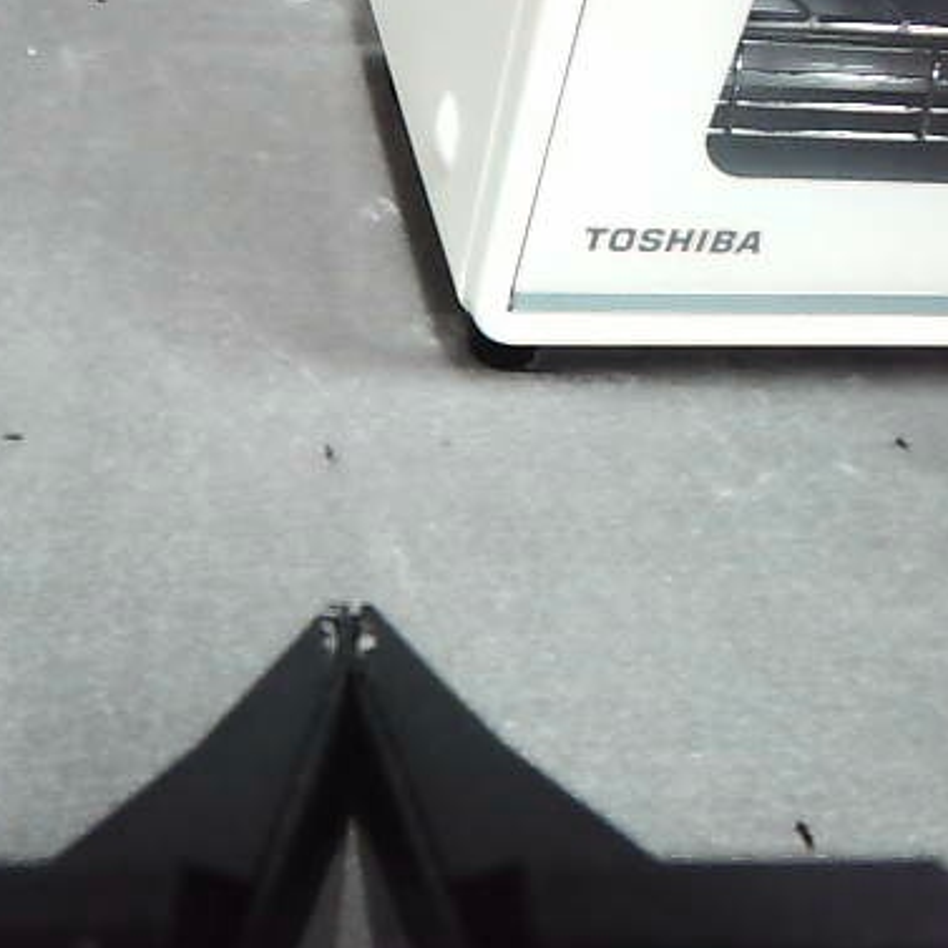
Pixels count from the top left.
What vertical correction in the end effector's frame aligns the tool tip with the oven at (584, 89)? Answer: Move the gripper 5.3 cm up.
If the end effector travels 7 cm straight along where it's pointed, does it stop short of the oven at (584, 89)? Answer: yes
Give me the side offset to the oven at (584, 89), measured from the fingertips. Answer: For the oven at (584, 89): 4.4 cm right.
